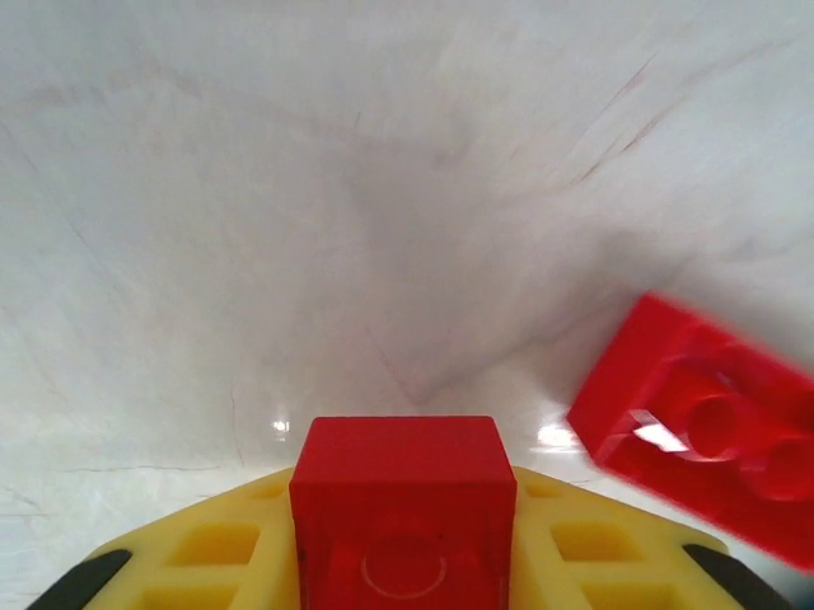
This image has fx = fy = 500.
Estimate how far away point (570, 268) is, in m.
0.10
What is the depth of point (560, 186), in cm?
9.8
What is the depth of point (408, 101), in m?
0.10
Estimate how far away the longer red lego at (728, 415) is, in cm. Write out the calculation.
Actual size ≈ 3.0 cm
Edges: (682, 507), (761, 353)
Size in the image = √((761 − 682)² + (507 − 353)²) = 173 px
Distance = focal length × actual size / size in the image = 500 × 3.0 / 173 = 8.7 cm
